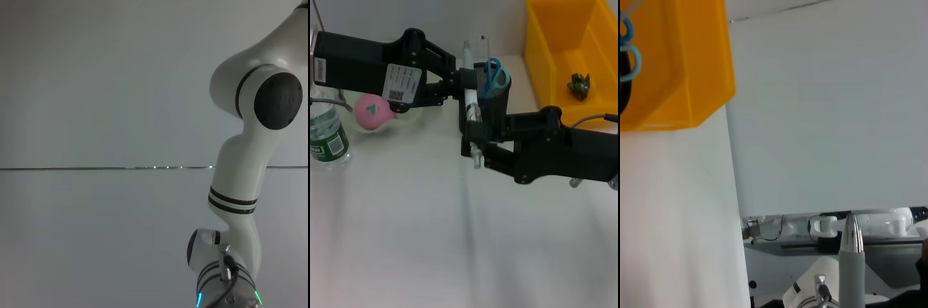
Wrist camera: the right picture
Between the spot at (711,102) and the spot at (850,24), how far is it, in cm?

Best guess: 38.4 centimeters.

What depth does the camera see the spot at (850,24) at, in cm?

74.2 centimeters from the camera.

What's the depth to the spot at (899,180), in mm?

I'd estimate 740 millimeters.

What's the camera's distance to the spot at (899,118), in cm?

Close to 73.1 centimeters.

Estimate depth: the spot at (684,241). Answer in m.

Looks like 0.557 meters.

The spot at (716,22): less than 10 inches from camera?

no

